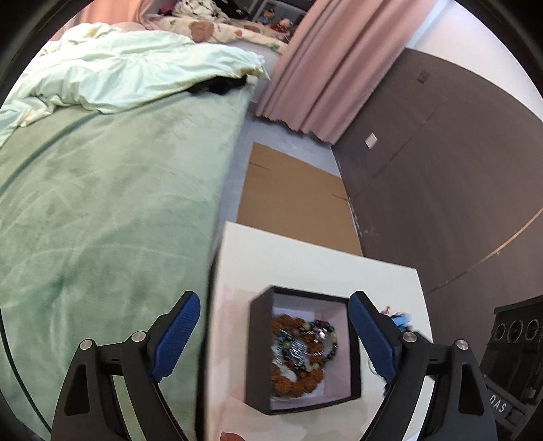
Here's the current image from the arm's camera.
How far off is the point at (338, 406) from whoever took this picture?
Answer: 18.7 centimeters
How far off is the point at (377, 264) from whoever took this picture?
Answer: 35.9 centimeters
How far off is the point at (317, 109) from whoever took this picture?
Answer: 130.7 centimeters
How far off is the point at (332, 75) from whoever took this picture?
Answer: 109.0 centimeters
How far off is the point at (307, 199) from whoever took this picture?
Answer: 111.8 centimeters
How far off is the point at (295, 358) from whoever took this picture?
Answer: 19.4 centimeters
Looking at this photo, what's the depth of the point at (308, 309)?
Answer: 23.7 centimeters
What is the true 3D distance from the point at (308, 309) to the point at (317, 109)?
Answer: 150.1 centimeters
